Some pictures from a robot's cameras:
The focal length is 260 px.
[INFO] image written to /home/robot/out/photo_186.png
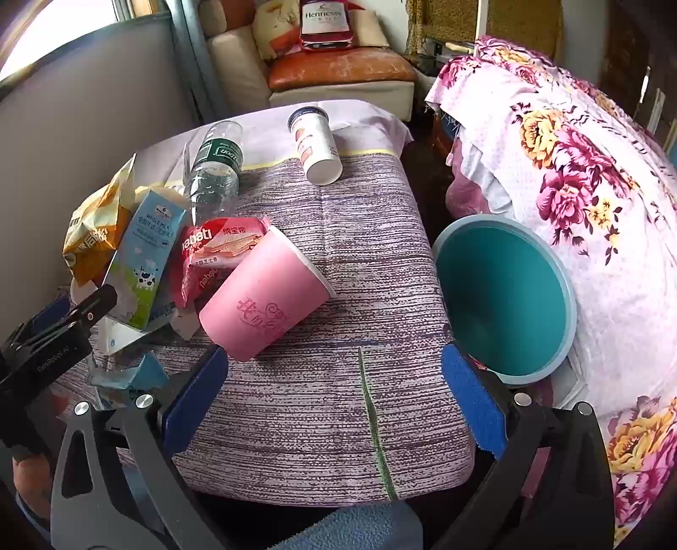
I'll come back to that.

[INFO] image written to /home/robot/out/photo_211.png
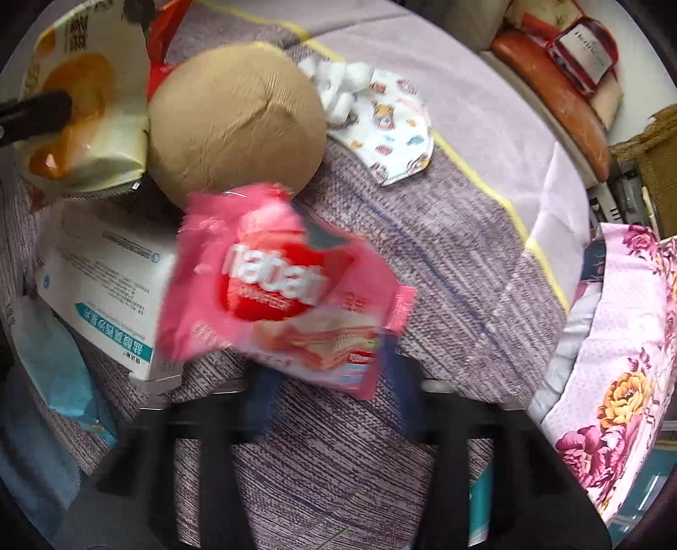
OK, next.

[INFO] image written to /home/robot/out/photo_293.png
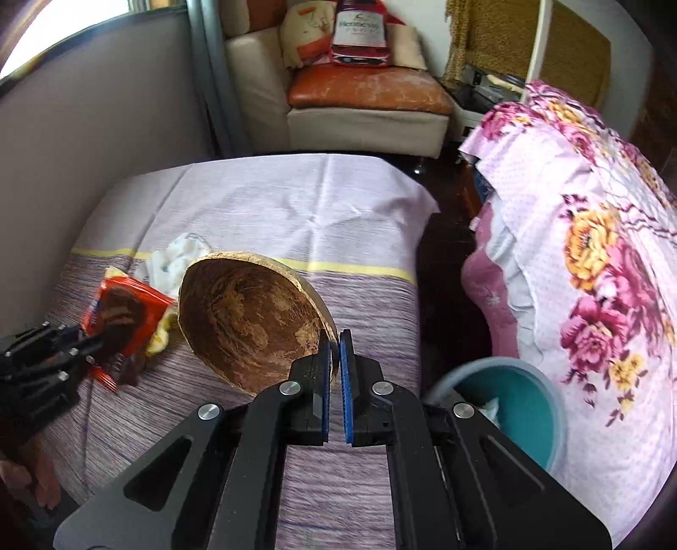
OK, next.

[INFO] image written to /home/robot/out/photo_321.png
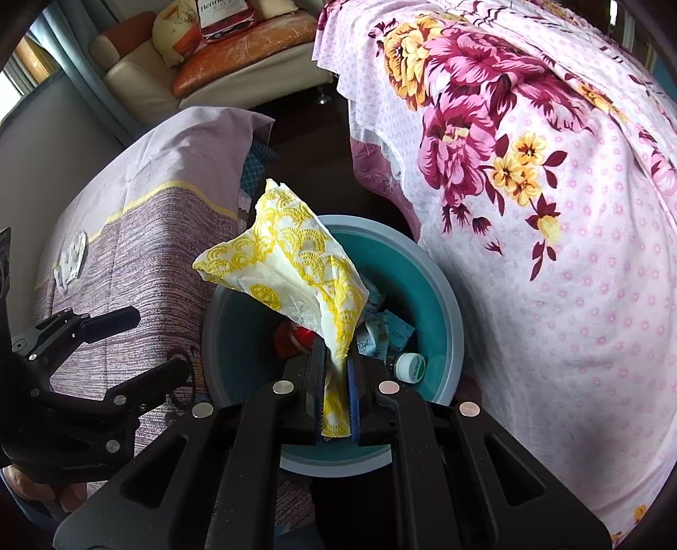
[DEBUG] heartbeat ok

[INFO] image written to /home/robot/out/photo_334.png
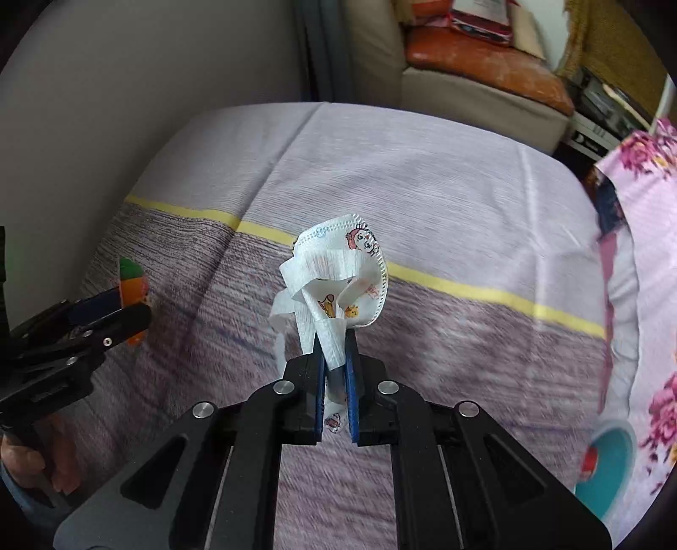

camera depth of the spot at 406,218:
197 mm
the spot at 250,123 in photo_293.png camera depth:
870 mm
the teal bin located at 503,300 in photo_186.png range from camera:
394 mm
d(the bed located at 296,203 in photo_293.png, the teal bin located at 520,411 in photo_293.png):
439 mm
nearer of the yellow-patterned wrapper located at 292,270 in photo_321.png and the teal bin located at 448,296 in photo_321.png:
the yellow-patterned wrapper
